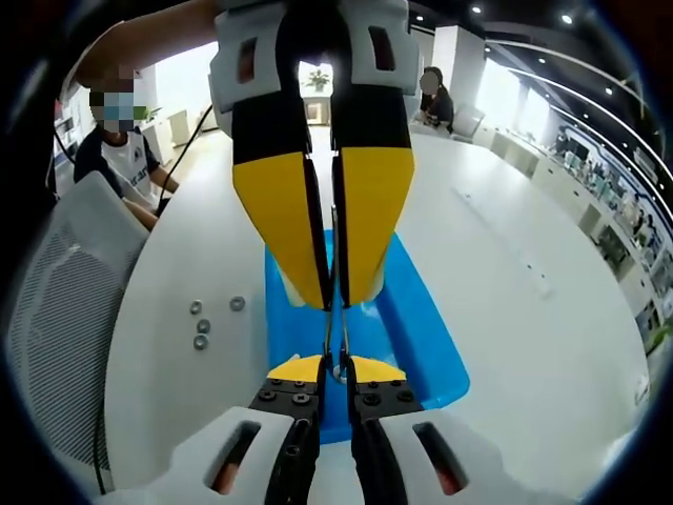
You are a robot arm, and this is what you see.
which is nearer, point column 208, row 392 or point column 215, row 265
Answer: Point column 208, row 392.
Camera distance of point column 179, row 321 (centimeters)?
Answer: 17.6 cm.
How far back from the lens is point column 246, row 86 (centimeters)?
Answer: 5.1 cm.
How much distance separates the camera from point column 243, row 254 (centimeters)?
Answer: 24.7 cm.
